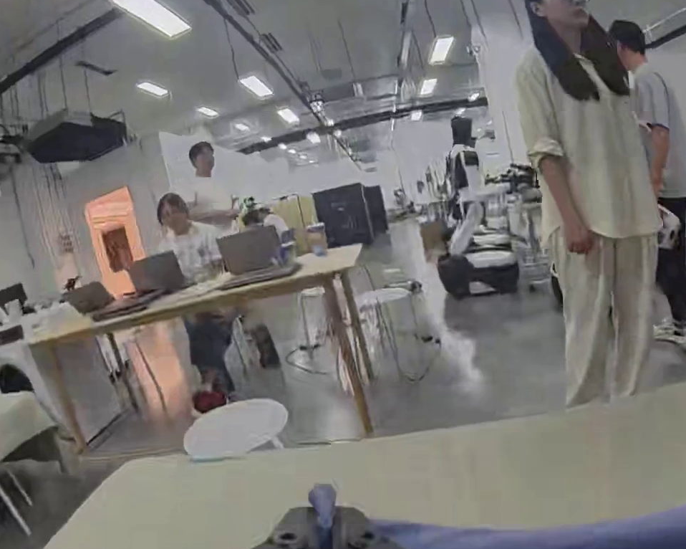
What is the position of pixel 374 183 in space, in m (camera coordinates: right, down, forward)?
(0.621, -1.767, 7.831)

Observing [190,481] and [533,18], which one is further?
[533,18]

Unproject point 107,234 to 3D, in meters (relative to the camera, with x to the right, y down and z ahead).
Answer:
(-4.140, -0.834, 6.456)

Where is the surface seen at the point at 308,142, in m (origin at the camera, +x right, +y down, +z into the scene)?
(-0.652, -2.612, 7.793)

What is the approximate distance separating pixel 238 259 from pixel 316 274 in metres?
0.563

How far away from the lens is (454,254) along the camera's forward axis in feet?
11.486

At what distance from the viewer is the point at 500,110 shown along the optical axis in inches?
197.56

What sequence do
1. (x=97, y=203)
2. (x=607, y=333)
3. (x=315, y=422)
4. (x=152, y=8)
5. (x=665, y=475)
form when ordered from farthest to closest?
(x=97, y=203) > (x=152, y=8) > (x=315, y=422) > (x=607, y=333) > (x=665, y=475)

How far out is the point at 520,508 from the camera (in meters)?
0.517

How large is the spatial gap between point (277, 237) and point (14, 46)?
207.20 inches

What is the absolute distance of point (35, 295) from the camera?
5.874m

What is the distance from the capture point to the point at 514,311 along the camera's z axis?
2.879m

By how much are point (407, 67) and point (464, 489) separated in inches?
325.77

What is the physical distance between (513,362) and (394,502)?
1701 millimetres

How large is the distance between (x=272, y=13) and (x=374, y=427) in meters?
6.856

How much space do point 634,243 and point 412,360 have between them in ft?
5.004

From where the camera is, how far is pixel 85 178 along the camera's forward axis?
6.288 m

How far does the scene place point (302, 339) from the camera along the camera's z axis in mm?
3235

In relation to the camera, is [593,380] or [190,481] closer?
[190,481]

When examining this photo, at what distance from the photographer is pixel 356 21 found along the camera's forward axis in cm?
651.9

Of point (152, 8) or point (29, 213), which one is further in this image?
point (29, 213)

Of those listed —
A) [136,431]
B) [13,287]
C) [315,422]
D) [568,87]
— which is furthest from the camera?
[13,287]

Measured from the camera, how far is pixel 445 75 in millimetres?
7183
